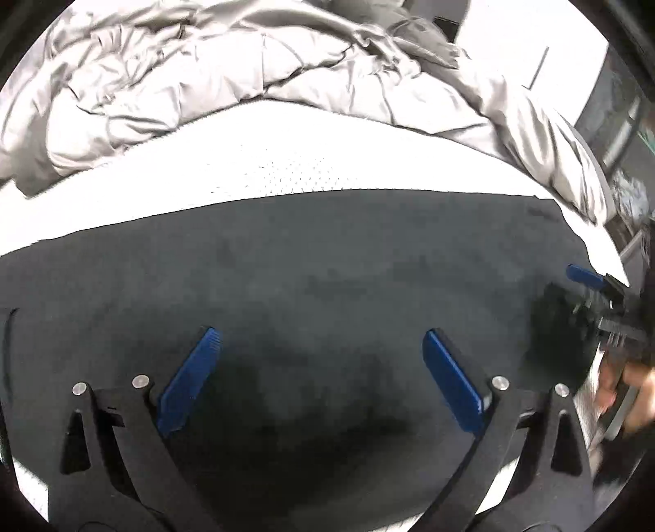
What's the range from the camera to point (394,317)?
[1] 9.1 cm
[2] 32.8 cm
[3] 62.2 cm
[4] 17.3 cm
4
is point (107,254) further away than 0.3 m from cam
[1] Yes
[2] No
2
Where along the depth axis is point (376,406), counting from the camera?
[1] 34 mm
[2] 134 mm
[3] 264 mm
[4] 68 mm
2
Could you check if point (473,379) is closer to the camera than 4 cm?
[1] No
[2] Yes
1
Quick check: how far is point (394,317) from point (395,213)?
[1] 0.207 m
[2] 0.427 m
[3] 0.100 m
3
